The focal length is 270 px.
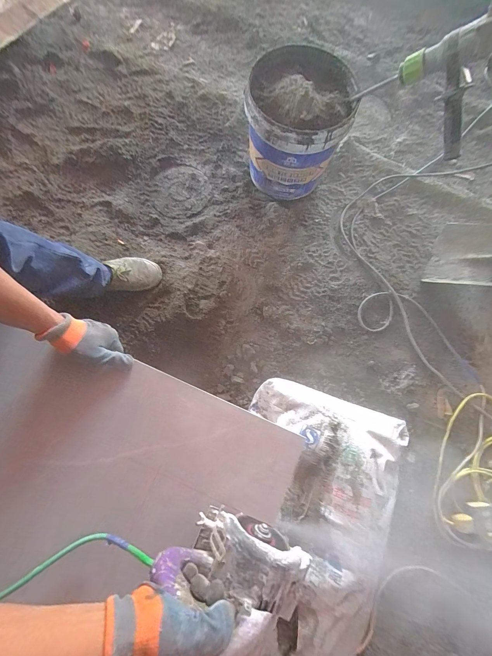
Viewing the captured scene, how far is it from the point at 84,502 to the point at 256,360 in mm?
543

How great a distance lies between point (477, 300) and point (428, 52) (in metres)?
0.725

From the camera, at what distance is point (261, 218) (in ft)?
3.120

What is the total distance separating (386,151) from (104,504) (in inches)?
53.92

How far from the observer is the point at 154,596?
0.969 ft

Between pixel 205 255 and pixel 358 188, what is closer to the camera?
pixel 205 255

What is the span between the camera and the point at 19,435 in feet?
1.602

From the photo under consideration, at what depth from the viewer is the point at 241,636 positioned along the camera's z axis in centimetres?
29.7

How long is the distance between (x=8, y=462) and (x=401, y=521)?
3.230 feet

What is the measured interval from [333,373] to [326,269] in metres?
0.352

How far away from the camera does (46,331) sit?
419mm

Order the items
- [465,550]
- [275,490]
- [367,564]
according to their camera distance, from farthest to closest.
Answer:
[465,550] > [367,564] > [275,490]

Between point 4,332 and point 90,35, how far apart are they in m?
1.584

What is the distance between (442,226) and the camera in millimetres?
978

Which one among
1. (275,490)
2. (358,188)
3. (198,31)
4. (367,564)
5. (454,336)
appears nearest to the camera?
(275,490)

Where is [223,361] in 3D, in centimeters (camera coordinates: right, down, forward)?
(-7.0, 10.4, 84.3)

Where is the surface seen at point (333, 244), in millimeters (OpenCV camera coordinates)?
(307, -292, 959)

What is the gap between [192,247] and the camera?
3.017 ft

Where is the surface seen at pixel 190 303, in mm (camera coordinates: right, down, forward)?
(-172, -76, 844)

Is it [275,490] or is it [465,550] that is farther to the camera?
[465,550]

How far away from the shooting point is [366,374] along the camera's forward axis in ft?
2.884

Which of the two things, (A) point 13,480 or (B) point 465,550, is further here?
(B) point 465,550

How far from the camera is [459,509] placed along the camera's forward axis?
80.5 centimetres
